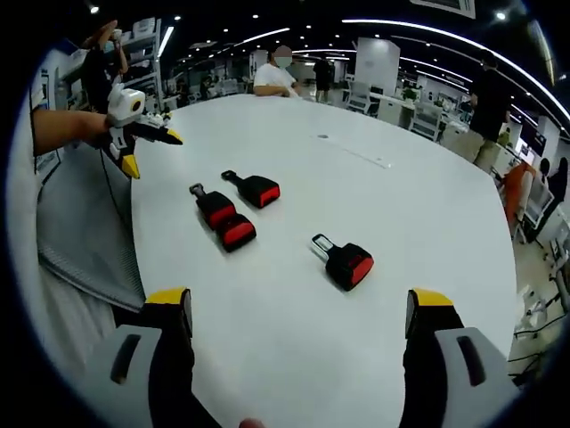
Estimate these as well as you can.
The picture puts the point at (383, 74) at a depth of 3.635 metres.
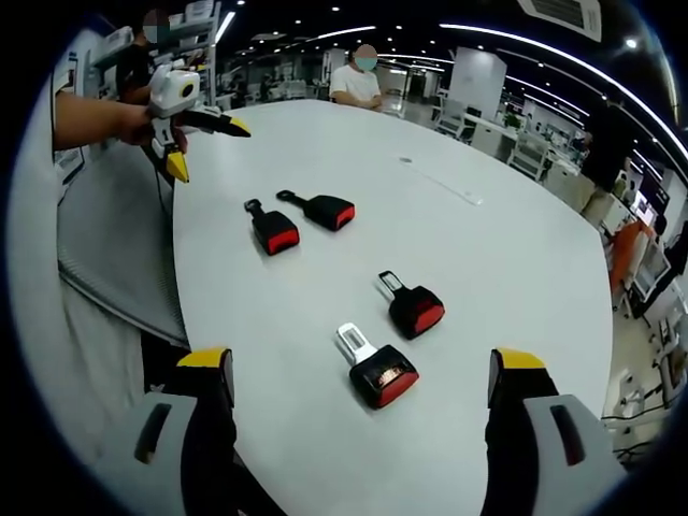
The picture puts the point at (413, 320) at a depth of 0.229 metres.
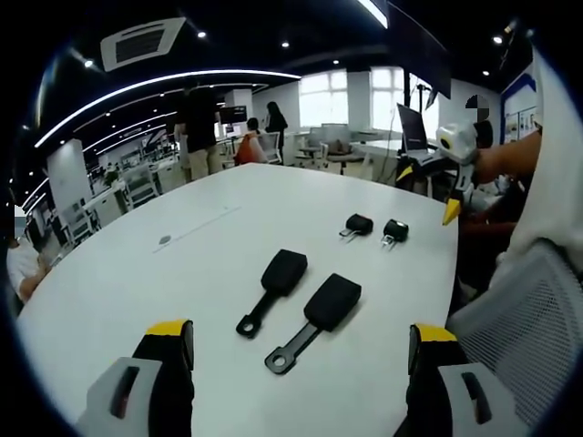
The picture puts the point at (385, 214) at a depth of 0.466 metres.
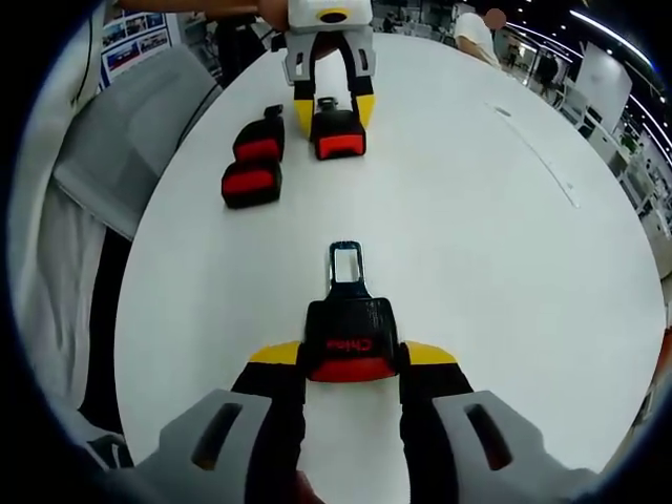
The picture puts the point at (385, 181) at a depth of 0.200 metres.
